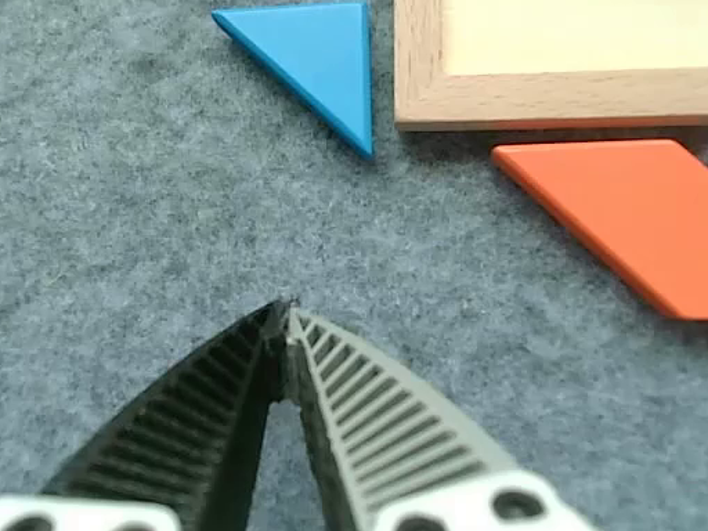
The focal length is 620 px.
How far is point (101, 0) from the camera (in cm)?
15.0
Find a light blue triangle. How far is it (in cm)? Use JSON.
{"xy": [311, 60], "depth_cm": 13.2}
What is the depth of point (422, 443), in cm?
8.7
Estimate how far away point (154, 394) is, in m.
0.099
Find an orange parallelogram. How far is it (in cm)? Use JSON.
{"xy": [647, 217], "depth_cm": 12.1}
